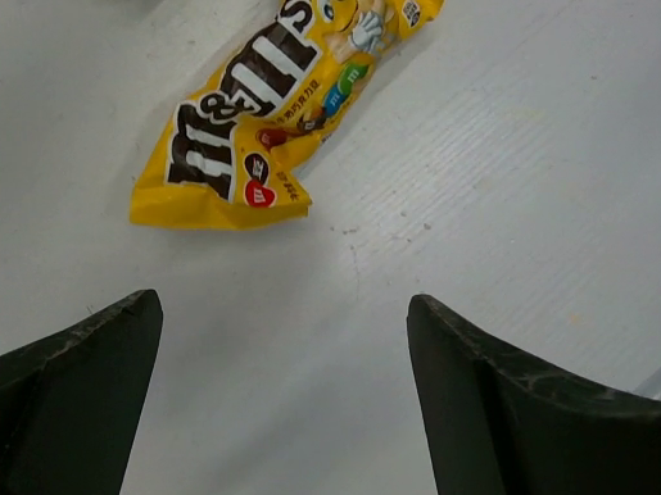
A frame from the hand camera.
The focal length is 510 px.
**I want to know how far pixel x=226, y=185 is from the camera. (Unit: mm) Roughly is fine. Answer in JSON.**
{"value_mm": 171}

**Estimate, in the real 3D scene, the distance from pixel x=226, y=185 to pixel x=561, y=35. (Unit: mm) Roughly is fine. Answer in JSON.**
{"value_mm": 155}

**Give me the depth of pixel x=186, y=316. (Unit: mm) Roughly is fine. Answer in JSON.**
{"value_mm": 208}

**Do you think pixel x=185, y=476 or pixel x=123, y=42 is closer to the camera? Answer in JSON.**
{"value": "pixel x=123, y=42"}

